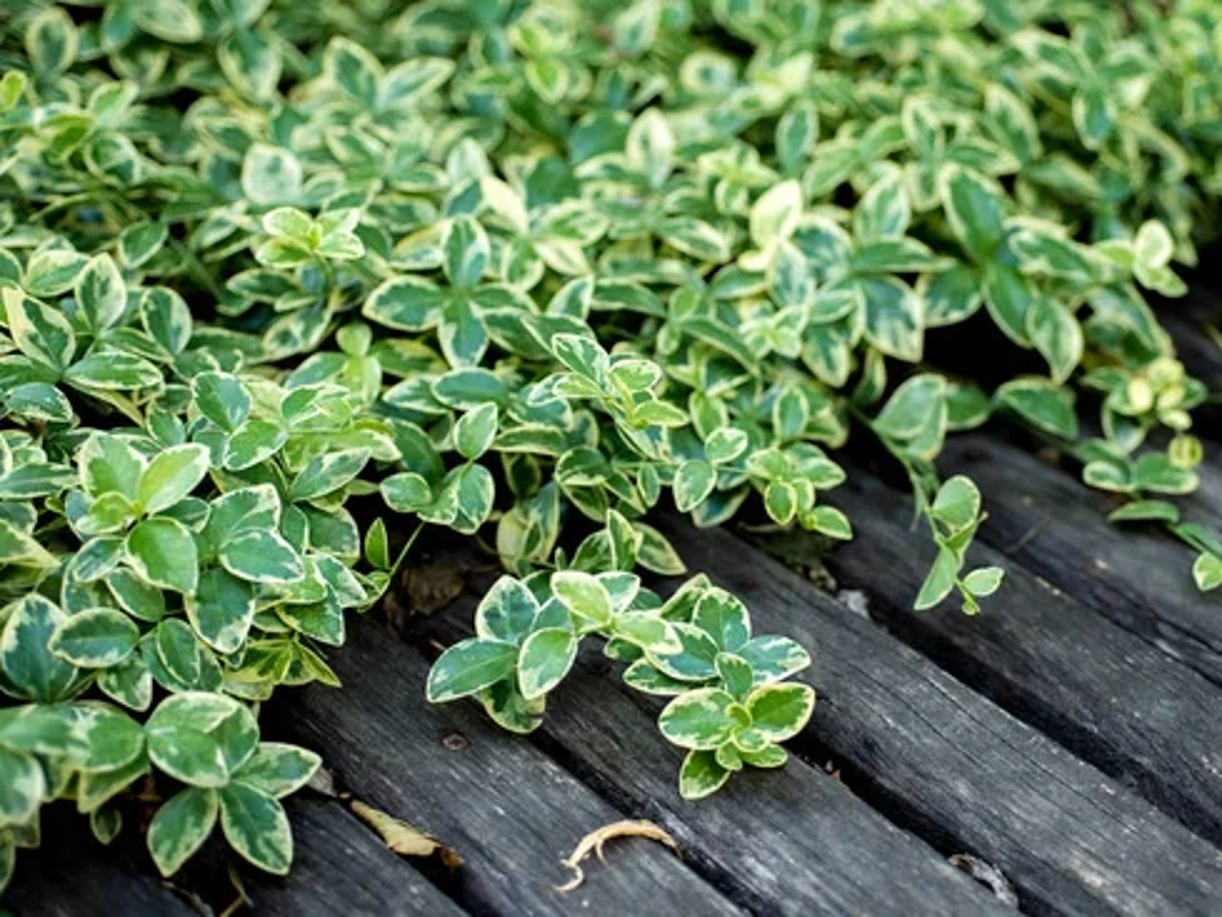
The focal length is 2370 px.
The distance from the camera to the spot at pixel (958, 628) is 88.1 centimeters.
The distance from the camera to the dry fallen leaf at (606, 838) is 77.7 centimeters.
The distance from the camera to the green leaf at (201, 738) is 74.7 centimeters.
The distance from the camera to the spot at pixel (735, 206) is 98.4 centimeters.
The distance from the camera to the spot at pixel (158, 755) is 74.0 centimeters.
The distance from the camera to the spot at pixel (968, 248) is 100.3 centimeters.
